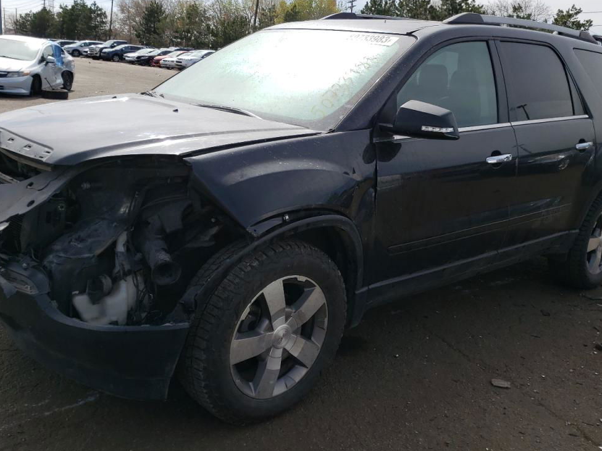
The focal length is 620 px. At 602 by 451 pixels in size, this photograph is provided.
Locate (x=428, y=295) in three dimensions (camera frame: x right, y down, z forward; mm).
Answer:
(943, 522, 4606)

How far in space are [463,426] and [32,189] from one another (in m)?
2.23

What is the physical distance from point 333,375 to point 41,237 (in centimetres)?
166

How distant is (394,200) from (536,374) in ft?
4.60

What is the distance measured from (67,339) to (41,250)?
41 centimetres

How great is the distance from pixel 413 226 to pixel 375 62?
89 centimetres

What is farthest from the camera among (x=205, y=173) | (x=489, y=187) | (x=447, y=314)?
(x=447, y=314)

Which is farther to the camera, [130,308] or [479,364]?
[479,364]

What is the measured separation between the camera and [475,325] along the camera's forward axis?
4180 millimetres

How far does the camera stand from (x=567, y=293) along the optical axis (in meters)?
4.93

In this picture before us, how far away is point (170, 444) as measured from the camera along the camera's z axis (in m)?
2.66

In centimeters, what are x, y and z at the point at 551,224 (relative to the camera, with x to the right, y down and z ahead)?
(172, -1, 428)

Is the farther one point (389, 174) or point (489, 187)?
point (489, 187)

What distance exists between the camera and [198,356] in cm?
248

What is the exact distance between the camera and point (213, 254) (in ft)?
8.55

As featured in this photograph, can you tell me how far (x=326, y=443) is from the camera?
2.76m

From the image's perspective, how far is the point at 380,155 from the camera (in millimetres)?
3030

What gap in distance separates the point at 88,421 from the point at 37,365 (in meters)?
0.57

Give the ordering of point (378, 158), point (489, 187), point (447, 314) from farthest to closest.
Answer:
point (447, 314) → point (489, 187) → point (378, 158)

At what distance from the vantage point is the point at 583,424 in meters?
3.12

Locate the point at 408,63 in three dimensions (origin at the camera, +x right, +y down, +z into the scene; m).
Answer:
(0.56, -0.84, 3.22)

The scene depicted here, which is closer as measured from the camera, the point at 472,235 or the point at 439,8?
the point at 472,235

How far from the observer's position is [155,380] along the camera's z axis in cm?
244
